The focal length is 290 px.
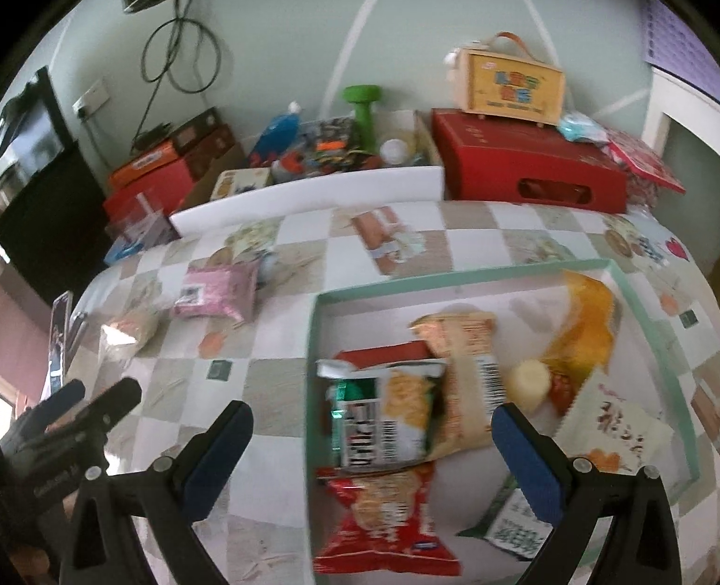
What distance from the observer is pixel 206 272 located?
0.259 m

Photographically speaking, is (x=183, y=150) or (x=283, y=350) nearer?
(x=283, y=350)

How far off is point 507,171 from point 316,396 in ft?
1.277

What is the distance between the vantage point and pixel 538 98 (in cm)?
37.4

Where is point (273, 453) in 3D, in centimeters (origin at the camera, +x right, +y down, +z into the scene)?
(-6.4, 11.5, 17.8)

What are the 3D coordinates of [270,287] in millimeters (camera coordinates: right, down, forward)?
(-91, -6, 282)

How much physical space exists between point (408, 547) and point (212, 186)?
23.87 inches

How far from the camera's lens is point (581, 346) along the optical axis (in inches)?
5.82

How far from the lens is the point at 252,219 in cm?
37.7

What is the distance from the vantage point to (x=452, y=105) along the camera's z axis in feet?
1.648

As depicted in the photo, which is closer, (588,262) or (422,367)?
(422,367)

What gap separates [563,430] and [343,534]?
0.140m

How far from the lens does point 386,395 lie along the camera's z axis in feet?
0.457

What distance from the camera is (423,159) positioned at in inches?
17.68

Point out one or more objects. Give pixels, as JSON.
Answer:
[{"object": "white socket", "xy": [91, 99]}]

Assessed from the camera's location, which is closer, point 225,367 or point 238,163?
point 225,367

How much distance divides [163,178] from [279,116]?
260 mm

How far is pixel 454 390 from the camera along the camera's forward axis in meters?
0.151
